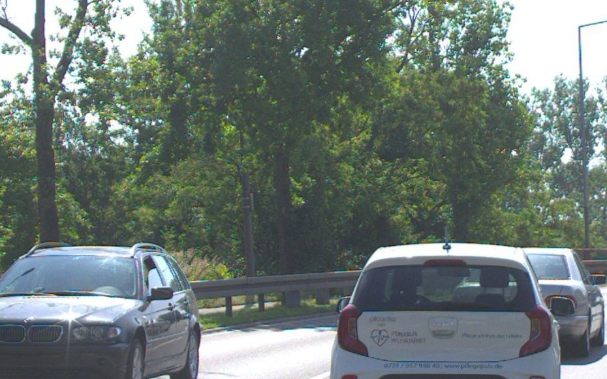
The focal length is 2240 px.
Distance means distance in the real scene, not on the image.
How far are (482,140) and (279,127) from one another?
1556 centimetres

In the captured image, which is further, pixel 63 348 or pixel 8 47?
pixel 8 47

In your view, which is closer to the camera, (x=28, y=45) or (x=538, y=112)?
(x=28, y=45)

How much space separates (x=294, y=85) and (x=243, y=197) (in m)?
13.4

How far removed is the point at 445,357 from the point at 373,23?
101ft

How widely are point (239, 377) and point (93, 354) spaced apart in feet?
13.5

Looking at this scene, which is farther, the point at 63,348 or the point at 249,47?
the point at 249,47

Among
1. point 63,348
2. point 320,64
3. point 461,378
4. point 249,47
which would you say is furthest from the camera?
point 320,64

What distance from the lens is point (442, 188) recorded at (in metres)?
62.5

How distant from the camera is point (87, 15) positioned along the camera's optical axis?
106 feet

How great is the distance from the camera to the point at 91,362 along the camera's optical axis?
20.3m

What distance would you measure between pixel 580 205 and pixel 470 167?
13.8 meters

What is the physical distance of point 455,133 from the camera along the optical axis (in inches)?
2382

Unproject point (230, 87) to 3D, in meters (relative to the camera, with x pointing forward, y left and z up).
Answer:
(45.64, 1.48, 2.06)

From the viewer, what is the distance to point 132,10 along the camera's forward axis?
33.7 metres

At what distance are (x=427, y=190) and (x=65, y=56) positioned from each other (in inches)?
1178

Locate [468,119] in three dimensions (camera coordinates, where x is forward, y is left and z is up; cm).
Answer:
(5957, -441, 186)

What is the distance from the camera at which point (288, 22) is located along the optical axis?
4271cm

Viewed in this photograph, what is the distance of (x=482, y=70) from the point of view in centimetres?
6583

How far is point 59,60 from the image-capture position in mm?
32697

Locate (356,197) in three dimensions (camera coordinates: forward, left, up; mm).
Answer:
(59488, -1389, -209)

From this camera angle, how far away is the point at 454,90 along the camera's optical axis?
200 ft

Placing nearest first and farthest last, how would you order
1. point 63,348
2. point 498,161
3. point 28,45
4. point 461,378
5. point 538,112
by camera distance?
point 461,378, point 63,348, point 28,45, point 498,161, point 538,112
